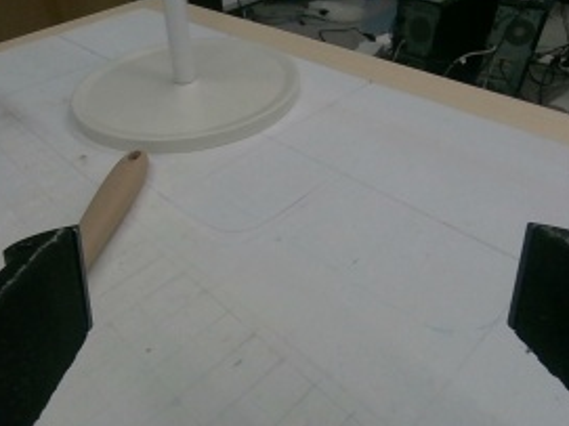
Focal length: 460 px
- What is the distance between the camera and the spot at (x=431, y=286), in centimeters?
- 23.6 centimeters
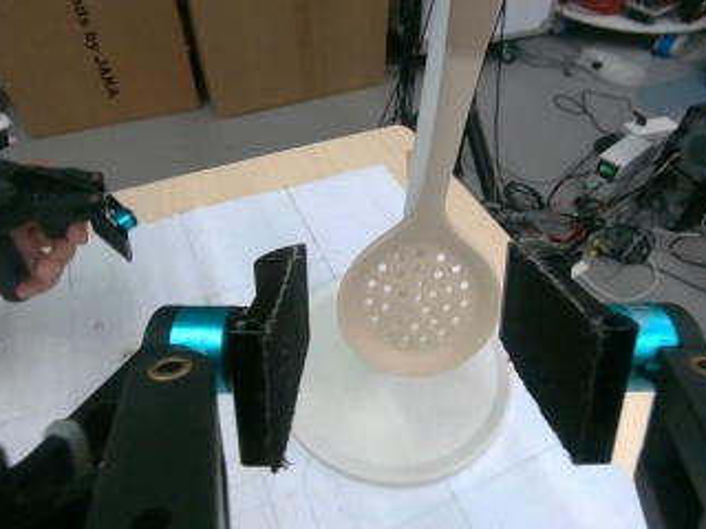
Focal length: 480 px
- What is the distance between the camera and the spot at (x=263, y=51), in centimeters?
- 178.7 centimeters
